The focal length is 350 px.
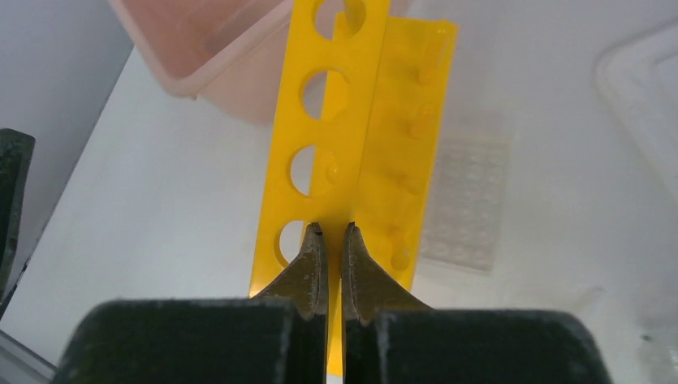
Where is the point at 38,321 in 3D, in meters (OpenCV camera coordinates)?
(-0.392, 0.170, 0.453)

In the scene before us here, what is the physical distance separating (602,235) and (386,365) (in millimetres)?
380

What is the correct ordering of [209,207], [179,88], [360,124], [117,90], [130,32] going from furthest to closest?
[117,90], [209,207], [130,32], [179,88], [360,124]

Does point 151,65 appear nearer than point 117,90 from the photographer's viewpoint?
Yes

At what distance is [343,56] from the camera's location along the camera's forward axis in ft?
0.441

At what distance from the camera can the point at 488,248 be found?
13.57 inches

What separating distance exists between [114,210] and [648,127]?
61.3 centimetres

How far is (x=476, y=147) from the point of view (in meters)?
0.367

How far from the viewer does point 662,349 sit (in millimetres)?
295

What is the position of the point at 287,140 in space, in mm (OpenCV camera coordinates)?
(-20, -20, 136)

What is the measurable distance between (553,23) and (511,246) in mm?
247

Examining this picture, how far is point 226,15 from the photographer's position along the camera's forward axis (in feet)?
1.563

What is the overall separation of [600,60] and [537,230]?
18.7 centimetres

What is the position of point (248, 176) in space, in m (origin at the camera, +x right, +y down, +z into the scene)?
(-0.110, -0.019, 0.426)

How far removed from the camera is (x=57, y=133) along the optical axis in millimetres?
519

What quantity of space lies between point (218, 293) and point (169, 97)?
27.6cm

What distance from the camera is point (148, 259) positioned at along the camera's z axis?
1.426 ft

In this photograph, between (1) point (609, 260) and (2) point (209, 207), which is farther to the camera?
(2) point (209, 207)

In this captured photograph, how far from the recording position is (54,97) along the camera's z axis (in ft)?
1.645

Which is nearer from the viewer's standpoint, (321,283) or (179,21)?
(321,283)

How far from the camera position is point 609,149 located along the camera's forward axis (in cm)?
33.7

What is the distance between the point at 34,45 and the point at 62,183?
0.658ft

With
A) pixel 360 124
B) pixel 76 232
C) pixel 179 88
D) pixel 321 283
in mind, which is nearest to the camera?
pixel 321 283
